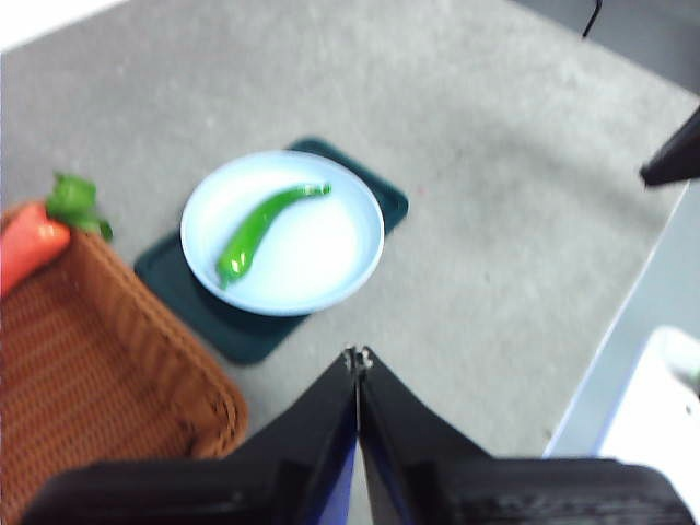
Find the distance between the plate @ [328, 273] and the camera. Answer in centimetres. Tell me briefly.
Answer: The range from the camera to the plate @ [328, 273] is 50.2 centimetres.
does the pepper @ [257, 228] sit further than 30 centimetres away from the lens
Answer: Yes.
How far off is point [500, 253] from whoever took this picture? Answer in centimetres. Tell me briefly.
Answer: Seen from the camera, point [500, 253] lies at a depth of 54.9 centimetres.
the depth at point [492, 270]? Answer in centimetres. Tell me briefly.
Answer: The camera sees point [492, 270] at a depth of 53.5 centimetres.
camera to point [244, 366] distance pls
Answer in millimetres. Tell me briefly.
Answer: The range from the camera to point [244, 366] is 440 millimetres.
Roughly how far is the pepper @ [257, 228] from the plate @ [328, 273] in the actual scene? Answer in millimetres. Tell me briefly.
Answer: The direct distance between the pepper @ [257, 228] and the plate @ [328, 273] works out to 85 millimetres.
